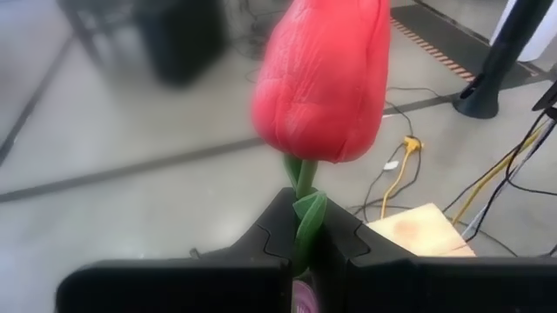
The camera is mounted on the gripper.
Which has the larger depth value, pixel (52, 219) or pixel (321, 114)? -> pixel (52, 219)
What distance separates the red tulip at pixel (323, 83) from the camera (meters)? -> 0.07
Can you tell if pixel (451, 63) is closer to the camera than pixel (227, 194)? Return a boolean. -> false
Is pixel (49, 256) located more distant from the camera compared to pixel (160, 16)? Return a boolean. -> false
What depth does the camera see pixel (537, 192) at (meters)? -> 1.31
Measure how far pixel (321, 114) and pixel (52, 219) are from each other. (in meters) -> 1.79
